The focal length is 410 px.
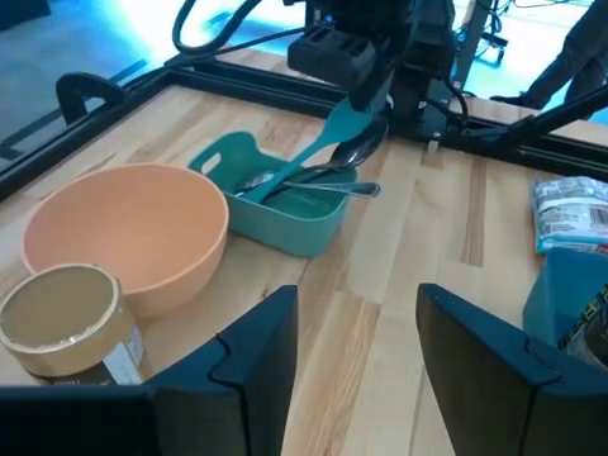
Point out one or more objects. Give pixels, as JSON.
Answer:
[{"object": "teal spoon", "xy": [327, 137]}, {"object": "teal cutlery tray", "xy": [298, 218]}]

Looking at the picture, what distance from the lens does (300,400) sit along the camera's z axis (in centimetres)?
30.2

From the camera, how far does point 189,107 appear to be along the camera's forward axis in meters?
0.611

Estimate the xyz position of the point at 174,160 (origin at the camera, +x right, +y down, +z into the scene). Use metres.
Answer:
(-0.159, -0.083, 0.514)

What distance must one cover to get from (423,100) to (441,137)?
0.189 ft

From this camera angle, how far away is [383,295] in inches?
14.78

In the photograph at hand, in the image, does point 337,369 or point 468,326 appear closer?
point 468,326

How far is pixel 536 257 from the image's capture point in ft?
1.368

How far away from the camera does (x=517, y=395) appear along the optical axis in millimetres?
60

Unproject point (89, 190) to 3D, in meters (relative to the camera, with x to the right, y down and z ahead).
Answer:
(-0.185, -0.032, 0.363)

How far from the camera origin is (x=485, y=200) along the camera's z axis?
48.3 cm

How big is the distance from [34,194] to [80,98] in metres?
0.190

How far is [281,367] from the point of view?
0.081 metres

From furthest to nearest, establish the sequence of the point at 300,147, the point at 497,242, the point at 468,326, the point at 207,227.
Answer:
the point at 300,147, the point at 497,242, the point at 207,227, the point at 468,326

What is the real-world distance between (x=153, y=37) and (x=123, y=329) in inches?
128.60

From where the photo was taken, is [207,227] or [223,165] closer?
[207,227]

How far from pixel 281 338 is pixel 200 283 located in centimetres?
25.2

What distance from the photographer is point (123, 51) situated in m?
2.813
